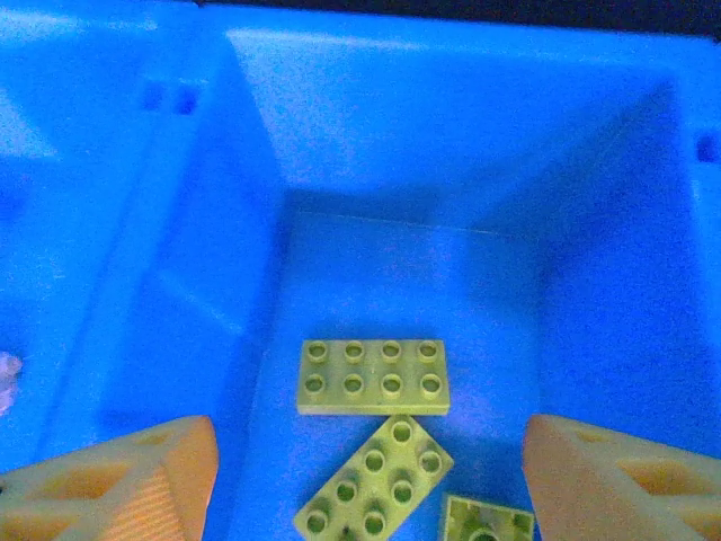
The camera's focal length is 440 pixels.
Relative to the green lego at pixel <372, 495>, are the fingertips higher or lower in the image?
higher

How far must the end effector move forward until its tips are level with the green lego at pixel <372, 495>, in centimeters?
4.9 centimeters

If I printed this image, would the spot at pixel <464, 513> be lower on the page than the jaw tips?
yes

